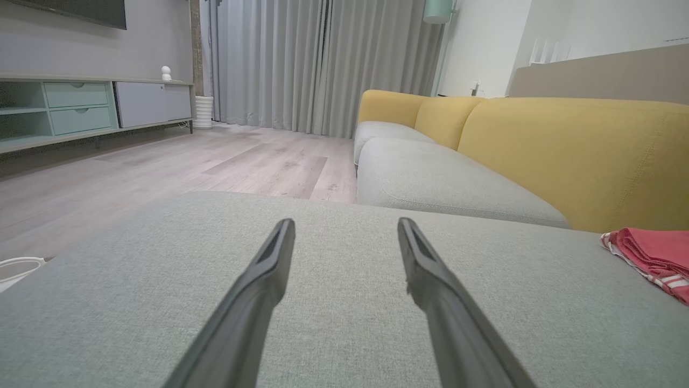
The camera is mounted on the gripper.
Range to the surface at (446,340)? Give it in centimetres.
roughly 7.4 centimetres
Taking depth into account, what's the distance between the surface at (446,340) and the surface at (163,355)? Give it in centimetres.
roughly 20.2 centimetres
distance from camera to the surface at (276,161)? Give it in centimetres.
roughly 211.3 centimetres
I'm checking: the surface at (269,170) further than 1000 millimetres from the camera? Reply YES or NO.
YES
